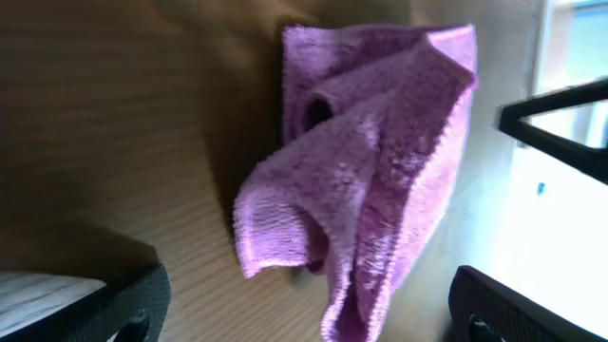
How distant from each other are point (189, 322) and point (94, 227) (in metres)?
0.050

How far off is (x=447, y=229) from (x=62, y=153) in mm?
377

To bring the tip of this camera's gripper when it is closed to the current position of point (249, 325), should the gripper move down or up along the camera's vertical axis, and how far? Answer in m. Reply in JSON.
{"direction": "down", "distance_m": 0.033}

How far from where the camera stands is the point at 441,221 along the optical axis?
340mm

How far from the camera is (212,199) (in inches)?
4.38

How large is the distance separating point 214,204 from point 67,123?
0.051 metres

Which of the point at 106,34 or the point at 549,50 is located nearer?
the point at 106,34

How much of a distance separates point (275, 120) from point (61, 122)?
2.86 inches

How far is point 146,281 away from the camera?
83 millimetres

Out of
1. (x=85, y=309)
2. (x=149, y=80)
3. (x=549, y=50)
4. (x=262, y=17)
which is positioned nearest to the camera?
(x=85, y=309)

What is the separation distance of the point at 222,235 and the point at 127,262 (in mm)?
33

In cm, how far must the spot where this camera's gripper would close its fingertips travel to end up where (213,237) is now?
3.9

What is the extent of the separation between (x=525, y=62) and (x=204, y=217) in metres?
0.863

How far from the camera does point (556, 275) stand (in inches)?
122.11

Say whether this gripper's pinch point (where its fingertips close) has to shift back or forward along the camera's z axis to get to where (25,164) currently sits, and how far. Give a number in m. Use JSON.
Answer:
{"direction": "back", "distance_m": 0.024}

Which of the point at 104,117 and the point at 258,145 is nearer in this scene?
the point at 104,117

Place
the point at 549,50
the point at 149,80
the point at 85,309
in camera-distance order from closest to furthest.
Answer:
1. the point at 85,309
2. the point at 149,80
3. the point at 549,50

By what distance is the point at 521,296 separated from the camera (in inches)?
2.82

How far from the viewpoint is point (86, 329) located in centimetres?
6.2

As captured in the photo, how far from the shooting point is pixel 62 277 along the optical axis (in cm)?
7.9

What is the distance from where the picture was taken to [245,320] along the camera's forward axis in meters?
0.132

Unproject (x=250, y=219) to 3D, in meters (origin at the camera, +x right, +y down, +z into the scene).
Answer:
(-0.020, 0.017, 0.109)

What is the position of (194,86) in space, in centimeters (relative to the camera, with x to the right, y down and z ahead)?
(-3.6, -2.8, 10.0)

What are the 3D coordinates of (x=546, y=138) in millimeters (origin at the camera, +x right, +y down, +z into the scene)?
(151, -21, 192)

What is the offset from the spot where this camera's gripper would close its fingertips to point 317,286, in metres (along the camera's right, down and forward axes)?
(0.007, 0.030, 0.076)

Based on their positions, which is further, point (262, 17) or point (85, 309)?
point (262, 17)

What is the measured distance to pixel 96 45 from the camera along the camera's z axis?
0.078 m
